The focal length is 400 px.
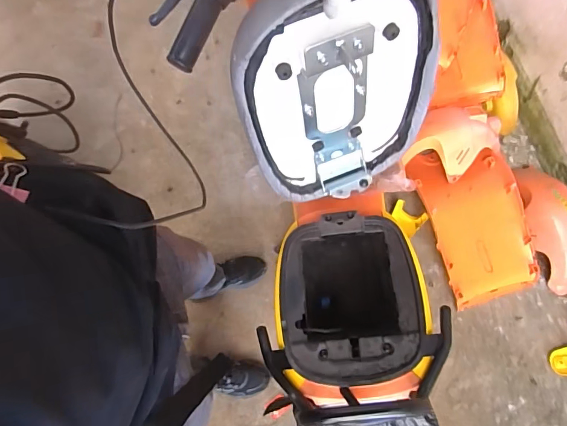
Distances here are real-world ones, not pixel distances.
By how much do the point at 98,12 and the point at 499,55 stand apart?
160.5 centimetres

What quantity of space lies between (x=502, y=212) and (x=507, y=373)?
0.52 meters

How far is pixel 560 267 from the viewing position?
1.23 m

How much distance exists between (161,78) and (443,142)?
1.12 meters

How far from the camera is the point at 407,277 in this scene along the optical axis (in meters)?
0.72

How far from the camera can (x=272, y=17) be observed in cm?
41.9

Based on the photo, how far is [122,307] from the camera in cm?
34.8

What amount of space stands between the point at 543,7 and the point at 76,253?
5.072ft

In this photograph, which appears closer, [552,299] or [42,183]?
[42,183]

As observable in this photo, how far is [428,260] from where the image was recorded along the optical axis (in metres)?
1.35

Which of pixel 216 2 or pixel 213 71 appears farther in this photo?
pixel 213 71

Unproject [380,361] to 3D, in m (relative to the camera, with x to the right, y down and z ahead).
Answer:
(0.165, 0.250, 0.662)

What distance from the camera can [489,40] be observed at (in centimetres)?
140.6

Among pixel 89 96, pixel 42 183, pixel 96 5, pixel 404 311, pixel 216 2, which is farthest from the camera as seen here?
pixel 96 5

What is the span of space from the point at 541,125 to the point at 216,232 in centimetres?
121.8

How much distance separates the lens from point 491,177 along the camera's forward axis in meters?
1.32

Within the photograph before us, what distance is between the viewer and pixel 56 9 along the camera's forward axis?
181.8cm

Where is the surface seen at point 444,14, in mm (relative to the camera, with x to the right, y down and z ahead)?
(575, -704, 1449)

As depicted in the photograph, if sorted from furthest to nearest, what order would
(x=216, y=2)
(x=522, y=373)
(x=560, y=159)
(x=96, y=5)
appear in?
1. (x=96, y=5)
2. (x=560, y=159)
3. (x=522, y=373)
4. (x=216, y=2)

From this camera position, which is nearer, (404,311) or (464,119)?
(404,311)

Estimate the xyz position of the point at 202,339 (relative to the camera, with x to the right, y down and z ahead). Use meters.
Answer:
(-0.261, 0.413, 1.301)

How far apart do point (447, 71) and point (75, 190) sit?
139.3 cm

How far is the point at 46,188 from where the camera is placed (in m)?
0.39
